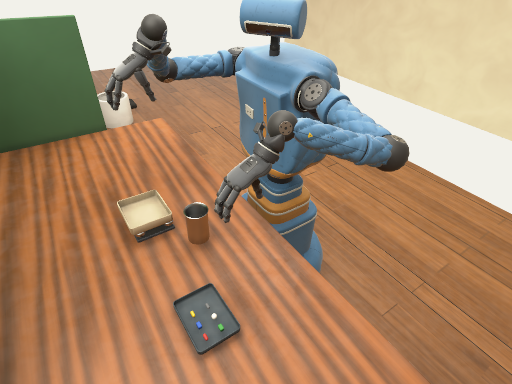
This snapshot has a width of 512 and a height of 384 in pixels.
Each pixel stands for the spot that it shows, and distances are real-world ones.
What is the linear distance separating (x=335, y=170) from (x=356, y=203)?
0.457m

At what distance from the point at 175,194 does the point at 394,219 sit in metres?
1.721

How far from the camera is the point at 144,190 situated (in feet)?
3.768

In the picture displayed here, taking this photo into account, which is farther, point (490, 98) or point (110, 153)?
point (490, 98)

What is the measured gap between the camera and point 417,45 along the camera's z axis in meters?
3.789

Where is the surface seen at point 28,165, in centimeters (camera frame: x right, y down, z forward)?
(-91.2, -10.6, 125.2)

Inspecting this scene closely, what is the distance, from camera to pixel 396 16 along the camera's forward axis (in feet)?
12.744

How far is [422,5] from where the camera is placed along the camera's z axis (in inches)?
141.75

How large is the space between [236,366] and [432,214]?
213.6 centimetres

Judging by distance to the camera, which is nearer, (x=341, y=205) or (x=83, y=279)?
(x=83, y=279)

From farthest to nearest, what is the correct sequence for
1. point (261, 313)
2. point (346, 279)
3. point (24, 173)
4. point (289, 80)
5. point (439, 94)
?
1. point (439, 94)
2. point (346, 279)
3. point (24, 173)
4. point (289, 80)
5. point (261, 313)

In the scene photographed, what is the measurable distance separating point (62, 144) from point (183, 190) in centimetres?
67.2

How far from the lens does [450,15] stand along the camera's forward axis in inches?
133.96

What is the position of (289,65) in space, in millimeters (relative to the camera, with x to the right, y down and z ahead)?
(112, -423, 1044)

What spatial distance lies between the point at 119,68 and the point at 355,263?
163.9 cm

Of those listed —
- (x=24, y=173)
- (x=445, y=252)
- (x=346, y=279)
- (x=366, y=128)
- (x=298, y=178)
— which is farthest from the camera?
(x=445, y=252)

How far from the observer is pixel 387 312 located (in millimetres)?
1664

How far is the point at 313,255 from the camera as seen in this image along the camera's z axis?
170.1cm

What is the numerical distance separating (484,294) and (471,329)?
28.5cm

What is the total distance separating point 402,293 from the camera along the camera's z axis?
5.777ft

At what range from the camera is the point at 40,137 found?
1.370 metres

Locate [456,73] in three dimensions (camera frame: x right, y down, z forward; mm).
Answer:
(2269, -1341, 3536)
